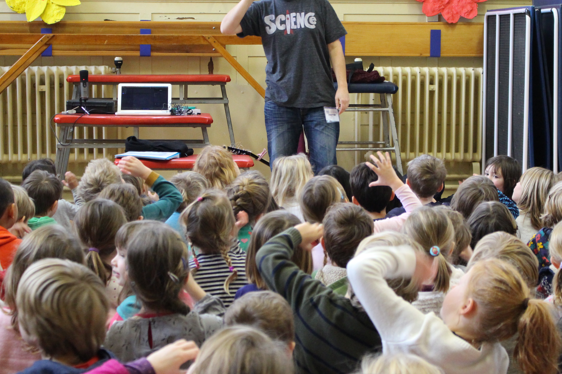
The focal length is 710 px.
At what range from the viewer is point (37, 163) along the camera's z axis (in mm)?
3370

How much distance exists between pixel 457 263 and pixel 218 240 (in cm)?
71

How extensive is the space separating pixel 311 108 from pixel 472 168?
2.28m

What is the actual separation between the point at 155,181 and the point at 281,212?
810 millimetres

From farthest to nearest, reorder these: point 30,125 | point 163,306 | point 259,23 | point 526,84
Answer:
point 30,125, point 526,84, point 259,23, point 163,306

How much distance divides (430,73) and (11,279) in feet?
14.1

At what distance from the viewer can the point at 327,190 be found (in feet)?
7.17

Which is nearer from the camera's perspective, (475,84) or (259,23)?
(259,23)

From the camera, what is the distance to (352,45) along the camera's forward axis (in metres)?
5.25

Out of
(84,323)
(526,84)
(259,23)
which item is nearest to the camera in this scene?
(84,323)

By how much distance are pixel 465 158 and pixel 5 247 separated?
13.2 ft

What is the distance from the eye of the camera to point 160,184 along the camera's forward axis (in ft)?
8.14

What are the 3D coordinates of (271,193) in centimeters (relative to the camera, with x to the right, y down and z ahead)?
(-4, 2, 274)

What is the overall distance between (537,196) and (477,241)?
2.34ft

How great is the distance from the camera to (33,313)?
117cm

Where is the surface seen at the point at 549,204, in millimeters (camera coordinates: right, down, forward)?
(948, 61, 2455)

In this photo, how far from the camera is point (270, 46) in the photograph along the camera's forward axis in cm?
371

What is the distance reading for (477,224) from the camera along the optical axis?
2.17 metres

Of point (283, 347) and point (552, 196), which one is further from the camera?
point (552, 196)

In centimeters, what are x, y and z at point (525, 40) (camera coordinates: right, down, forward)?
(156, -94, 442)

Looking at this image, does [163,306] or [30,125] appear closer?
[163,306]

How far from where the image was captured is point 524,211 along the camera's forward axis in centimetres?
275

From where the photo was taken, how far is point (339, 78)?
12.1 feet
